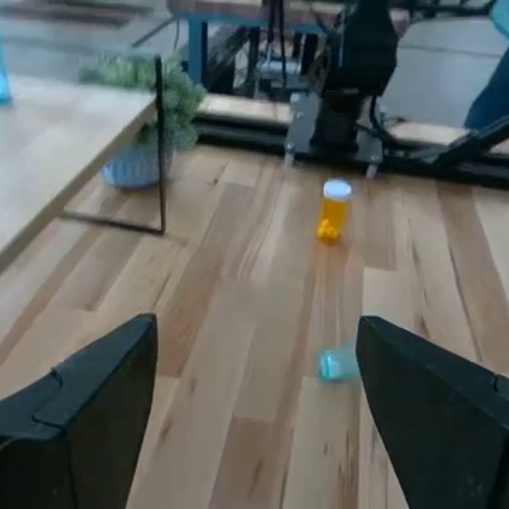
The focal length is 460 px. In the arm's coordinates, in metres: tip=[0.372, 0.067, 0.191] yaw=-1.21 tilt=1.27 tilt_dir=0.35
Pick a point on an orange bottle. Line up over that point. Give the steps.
Orange bottle: at (334, 212)
Where the gripper would land: below the picture
Error right in the picture ≈ 0.102 m
Error up in the picture ≈ 0.318 m
Picture right, in the arm's axes = (cos(yaw), sin(yaw)) = (cos(-1.21), sin(-1.21)) = (0.353, -0.936)
Picture up, in the arm's axes = (-sin(yaw), cos(yaw)) = (0.936, 0.353)
Move = error right × picture right + error up × picture up = 0.102 × (0.353, -0.936) + 0.318 × (0.936, 0.353) = (0.334, 0.017) m
New position = tip + move = (0.372, 0.067) + (0.334, 0.017) = (0.706, 0.084) m
Length of the move = √(0.334² + 0.017²) = 0.334 m
Lined up already (within 0.02 m)? 0.334 ≥ 0.02, so no
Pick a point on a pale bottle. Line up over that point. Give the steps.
Pale bottle: at (338, 364)
Where the gripper would land: below the picture
Error right in the picture ≈ 0.079 m
Error up in the picture ≈ 0.150 m
Picture right, in the arm's axes = (cos(yaw), sin(yaw)) = (cos(-1.21), sin(-1.21)) = (0.353, -0.936)
Picture up, in the arm's axes = (-sin(yaw), cos(yaw)) = (0.936, 0.353)
Move = error right × picture right + error up × picture up = 0.079 × (0.353, -0.936) + 0.150 × (0.936, 0.353) = (0.168, -0.021) m
New position = tip + move = (0.372, 0.067) + (0.168, -0.021) = (0.540, 0.046) m
Length of the move = √(0.168² + (-0.021)²) = 0.169 m
Lined up already (within 0.02 m)? 0.169 ≥ 0.02, so no
